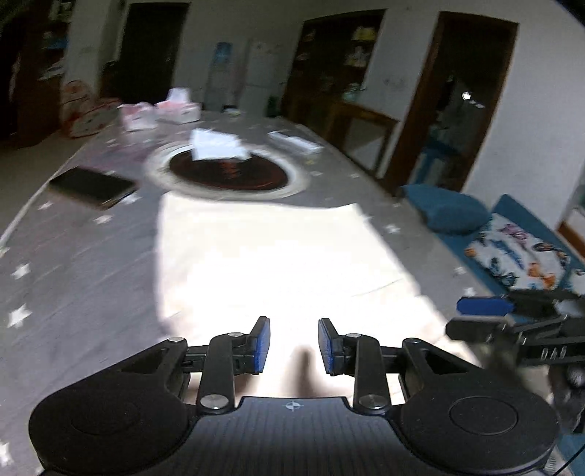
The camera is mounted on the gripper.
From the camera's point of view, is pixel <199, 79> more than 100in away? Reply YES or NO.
YES
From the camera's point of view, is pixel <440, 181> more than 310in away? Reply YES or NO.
NO
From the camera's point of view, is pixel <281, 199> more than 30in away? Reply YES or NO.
NO
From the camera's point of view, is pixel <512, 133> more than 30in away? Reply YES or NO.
YES
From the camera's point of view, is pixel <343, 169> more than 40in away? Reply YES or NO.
NO
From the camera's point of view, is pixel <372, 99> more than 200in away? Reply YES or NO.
NO
